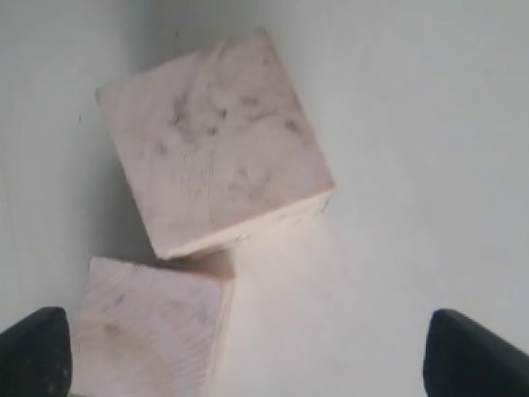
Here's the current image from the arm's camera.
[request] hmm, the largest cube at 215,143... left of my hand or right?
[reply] left
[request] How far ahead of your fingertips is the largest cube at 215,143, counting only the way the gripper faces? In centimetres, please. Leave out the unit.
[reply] 8.4
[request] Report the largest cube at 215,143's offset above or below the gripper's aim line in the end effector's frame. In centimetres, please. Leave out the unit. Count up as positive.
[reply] 3.4
